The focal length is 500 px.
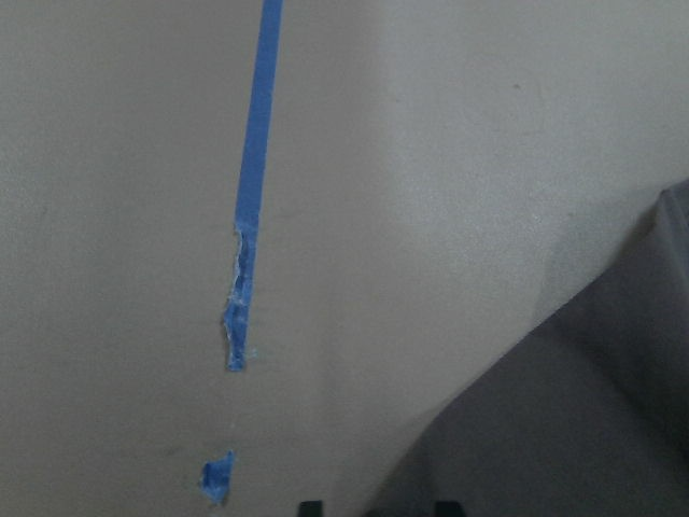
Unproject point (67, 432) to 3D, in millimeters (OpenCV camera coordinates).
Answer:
(-93, 57, 166)

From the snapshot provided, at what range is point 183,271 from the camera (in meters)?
0.192

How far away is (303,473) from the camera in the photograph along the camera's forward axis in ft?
0.544

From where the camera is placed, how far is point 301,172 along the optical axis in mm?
214

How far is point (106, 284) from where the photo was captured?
0.188 metres

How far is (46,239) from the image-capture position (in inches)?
7.63

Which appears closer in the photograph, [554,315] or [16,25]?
[554,315]

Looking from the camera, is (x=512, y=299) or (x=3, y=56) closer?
(x=512, y=299)

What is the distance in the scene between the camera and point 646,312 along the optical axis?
0.191 meters

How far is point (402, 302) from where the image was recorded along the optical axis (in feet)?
0.632

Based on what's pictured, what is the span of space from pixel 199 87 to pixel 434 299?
142 millimetres

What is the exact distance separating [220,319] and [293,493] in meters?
0.066

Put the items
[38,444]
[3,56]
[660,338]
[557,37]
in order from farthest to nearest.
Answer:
[557,37] → [3,56] → [660,338] → [38,444]

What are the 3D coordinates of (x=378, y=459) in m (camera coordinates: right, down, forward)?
(0.011, 0.067, 0.169)

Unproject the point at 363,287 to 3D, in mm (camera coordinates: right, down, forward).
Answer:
(7, 10, 194)

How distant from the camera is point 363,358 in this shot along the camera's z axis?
0.600ft

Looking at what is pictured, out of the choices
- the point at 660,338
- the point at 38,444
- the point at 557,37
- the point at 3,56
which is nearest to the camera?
the point at 38,444

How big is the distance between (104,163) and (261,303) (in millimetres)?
92

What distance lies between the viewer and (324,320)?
188 millimetres

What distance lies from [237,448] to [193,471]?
15 millimetres

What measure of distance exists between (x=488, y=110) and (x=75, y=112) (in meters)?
0.186

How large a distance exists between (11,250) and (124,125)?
69mm
